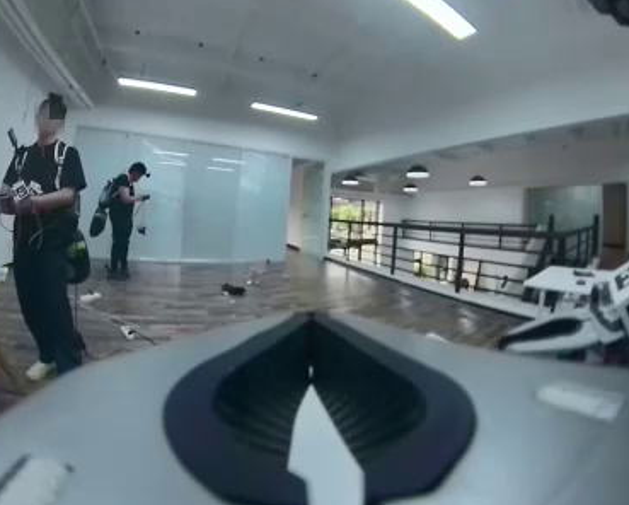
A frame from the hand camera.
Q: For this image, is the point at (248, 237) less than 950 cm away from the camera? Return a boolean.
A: True
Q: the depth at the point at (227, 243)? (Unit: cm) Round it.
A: Approximately 464 cm.
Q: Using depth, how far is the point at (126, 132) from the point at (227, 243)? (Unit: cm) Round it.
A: Roughly 266 cm.
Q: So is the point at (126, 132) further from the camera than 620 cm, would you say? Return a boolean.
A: False
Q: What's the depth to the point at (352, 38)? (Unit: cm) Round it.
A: I'd estimate 275 cm.
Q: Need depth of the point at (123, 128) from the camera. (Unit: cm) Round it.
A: 341 cm, roughly.
